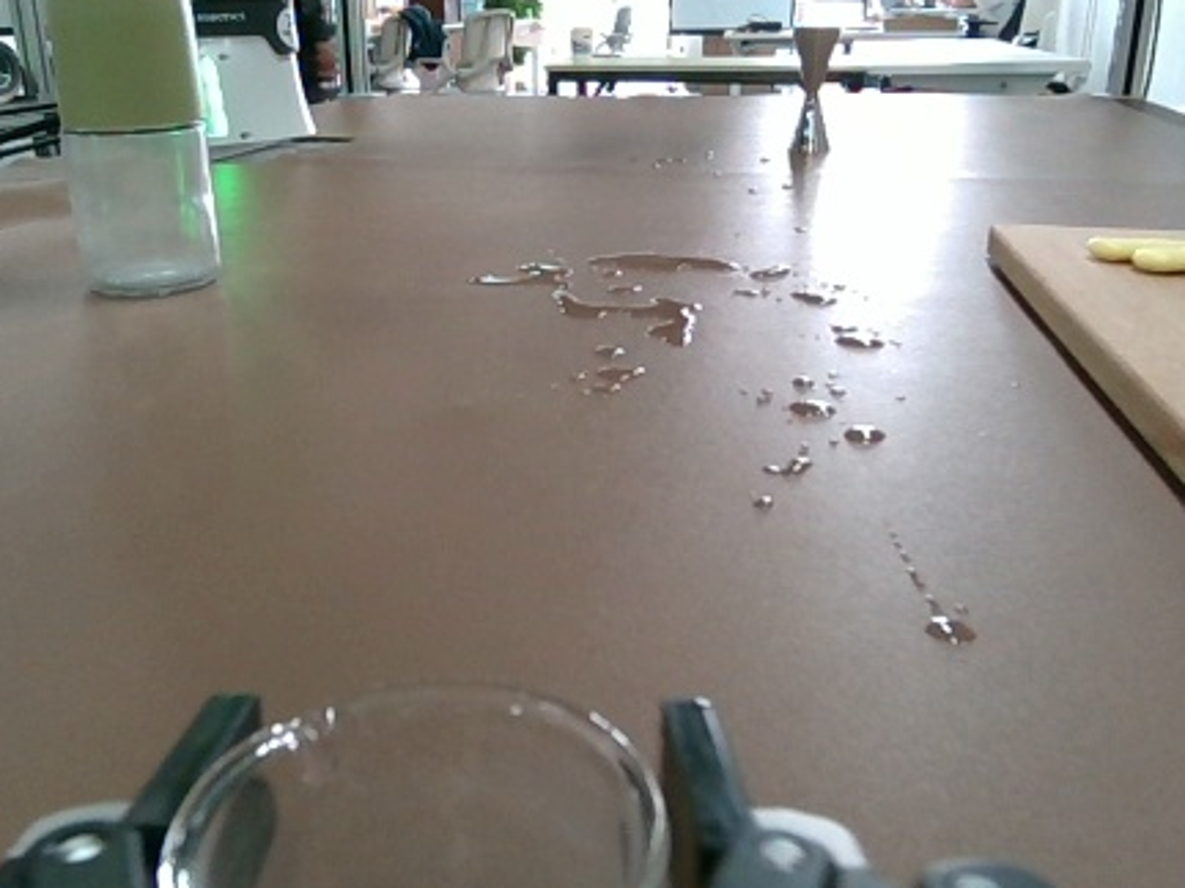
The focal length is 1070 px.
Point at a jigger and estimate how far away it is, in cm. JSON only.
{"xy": [818, 42], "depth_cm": 102.1}
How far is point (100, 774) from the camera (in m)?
0.20
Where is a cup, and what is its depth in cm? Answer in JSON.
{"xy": [440, 848], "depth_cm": 14.9}
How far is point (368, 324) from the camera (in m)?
0.49
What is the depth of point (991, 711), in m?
0.21
